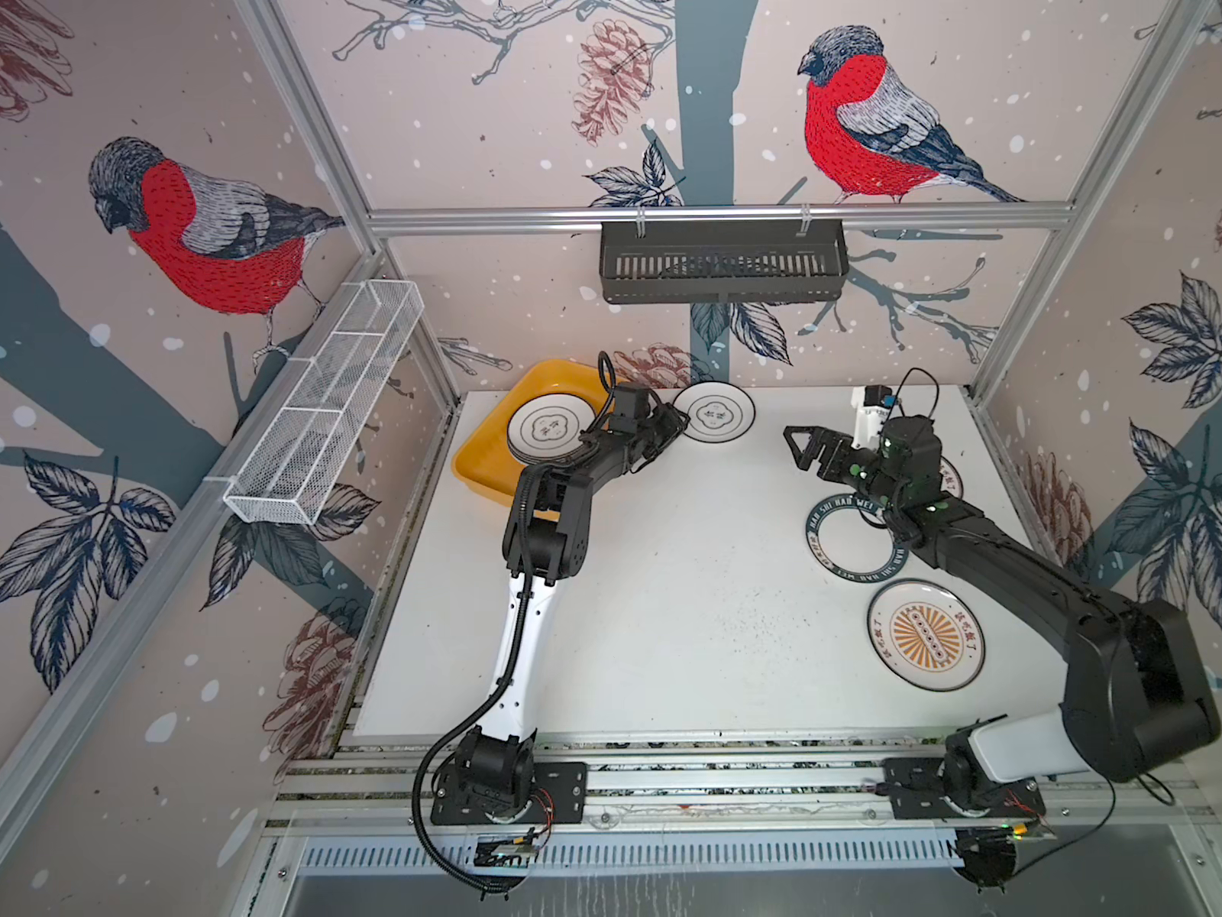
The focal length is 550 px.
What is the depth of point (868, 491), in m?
0.729
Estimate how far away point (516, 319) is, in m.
1.123
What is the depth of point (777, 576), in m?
0.947
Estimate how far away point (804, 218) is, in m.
0.919
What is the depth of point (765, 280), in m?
1.064
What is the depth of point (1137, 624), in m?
0.468
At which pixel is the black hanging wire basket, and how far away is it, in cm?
(675, 263), 107.1 cm
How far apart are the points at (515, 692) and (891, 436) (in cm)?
54.2
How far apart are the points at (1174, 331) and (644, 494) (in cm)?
81.3
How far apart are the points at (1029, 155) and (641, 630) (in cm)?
98.3
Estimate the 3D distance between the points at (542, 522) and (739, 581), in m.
0.389
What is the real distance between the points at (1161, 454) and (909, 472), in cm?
41.6
